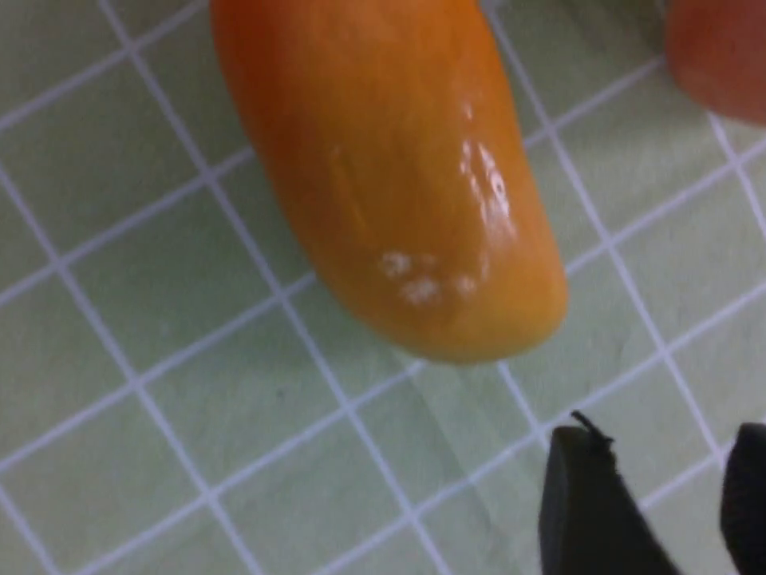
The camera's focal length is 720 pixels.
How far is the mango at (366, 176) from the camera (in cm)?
17.3
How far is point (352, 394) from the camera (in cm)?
22.4
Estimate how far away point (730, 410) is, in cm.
24.7
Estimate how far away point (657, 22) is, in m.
0.226
